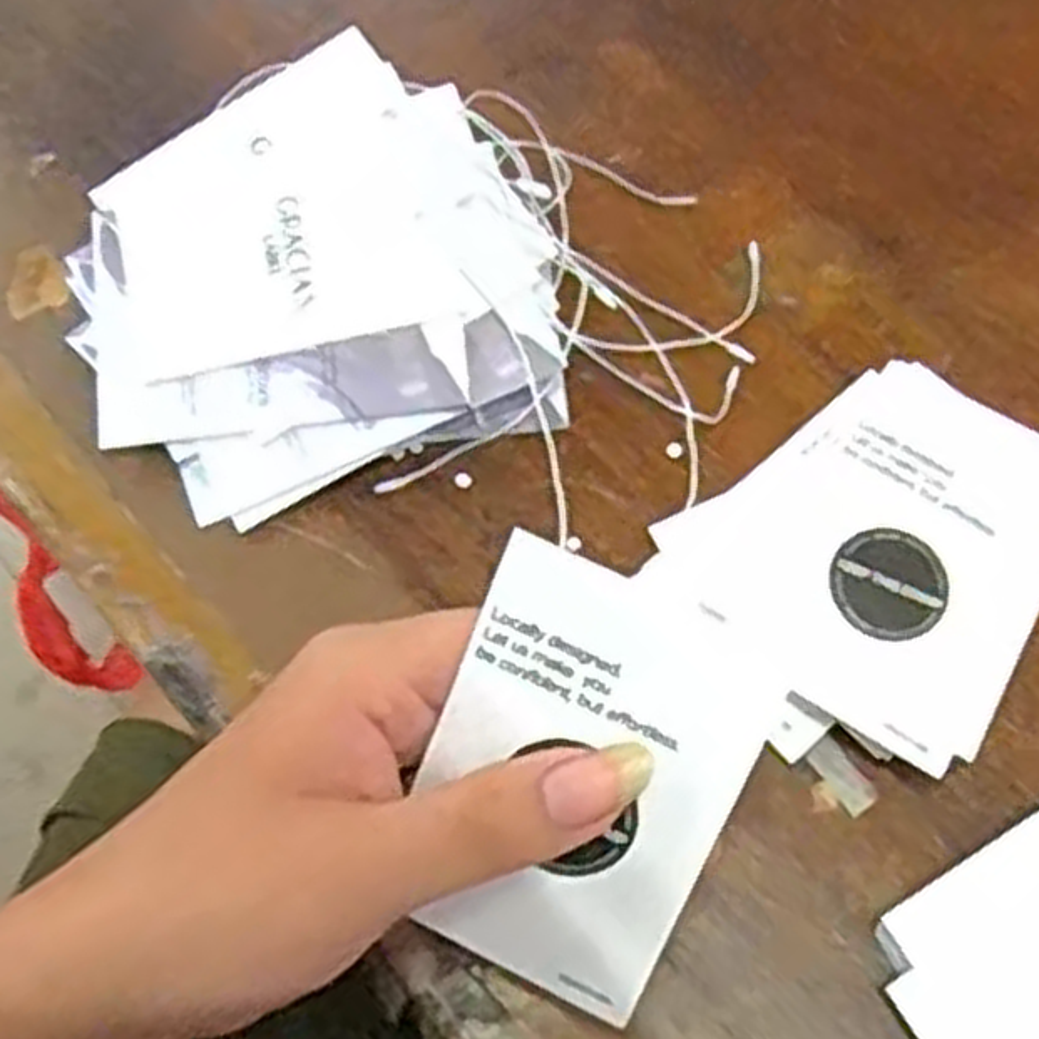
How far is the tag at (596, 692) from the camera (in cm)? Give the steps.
Opposite edges: (664, 585), (480, 958)
True size ≈ 8.4 cm
Apparent size = √((664 - 480)² + (958 - 585)²) = 416 px
Focal length ≈ 1270 px
Depth = focal length × true size / apparent size = 1270 × 8.4 / 416 = 25.6 cm
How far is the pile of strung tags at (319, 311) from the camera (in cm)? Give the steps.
Opposite edges: (75, 350), (528, 202)
True size ≈ 13.5 cm
Apparent size = √((528 - 75)² + (350 - 202)²) = 477 px
Depth = focal length × true size / apparent size = 1270 × 13.5 / 477 = 35.9 cm
